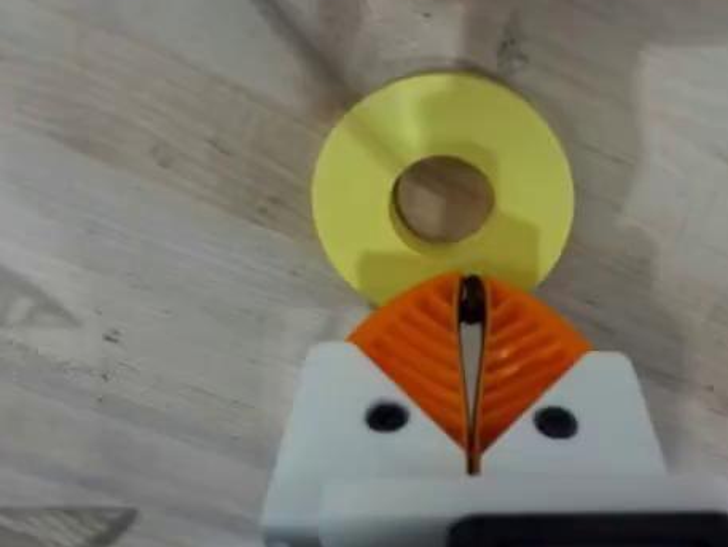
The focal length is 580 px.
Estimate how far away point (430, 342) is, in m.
0.166
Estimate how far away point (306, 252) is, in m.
0.221
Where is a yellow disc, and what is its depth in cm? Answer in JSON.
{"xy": [454, 115], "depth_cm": 18.5}
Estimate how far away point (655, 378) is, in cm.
24.6
